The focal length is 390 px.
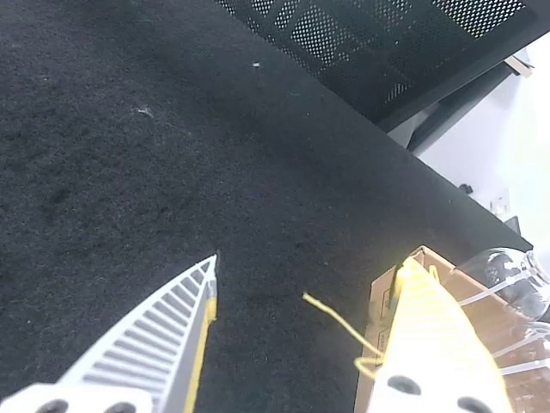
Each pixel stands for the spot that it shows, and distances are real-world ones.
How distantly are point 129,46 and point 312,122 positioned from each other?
168 millimetres

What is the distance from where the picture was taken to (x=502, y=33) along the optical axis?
34.8 cm

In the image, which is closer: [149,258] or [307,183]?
[149,258]

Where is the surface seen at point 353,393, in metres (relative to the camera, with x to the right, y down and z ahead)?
(0.051, 0.108, 0.222)

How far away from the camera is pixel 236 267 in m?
0.234

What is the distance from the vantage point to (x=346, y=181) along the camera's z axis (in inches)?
13.24

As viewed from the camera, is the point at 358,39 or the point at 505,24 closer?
the point at 505,24

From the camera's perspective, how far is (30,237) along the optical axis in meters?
0.189

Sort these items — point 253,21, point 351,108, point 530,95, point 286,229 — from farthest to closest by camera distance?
point 530,95 > point 253,21 > point 351,108 > point 286,229

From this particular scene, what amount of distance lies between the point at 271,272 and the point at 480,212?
28.6cm

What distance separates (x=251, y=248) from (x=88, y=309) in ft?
0.328

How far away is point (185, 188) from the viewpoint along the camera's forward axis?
0.823 feet

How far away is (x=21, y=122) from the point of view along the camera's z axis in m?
0.223

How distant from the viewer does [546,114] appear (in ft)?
4.807

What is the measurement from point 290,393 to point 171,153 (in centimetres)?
16.2

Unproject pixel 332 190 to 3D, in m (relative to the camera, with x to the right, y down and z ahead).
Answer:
(0.056, -0.010, 0.321)

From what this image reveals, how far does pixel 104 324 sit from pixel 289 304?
105 mm

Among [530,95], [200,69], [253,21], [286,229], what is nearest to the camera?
[286,229]

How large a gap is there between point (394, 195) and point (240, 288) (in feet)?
0.645

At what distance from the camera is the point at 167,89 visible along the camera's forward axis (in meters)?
0.296

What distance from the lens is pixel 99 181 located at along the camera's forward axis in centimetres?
22.4

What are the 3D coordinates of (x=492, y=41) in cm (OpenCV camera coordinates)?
(21.0, -14.7, 35.9)
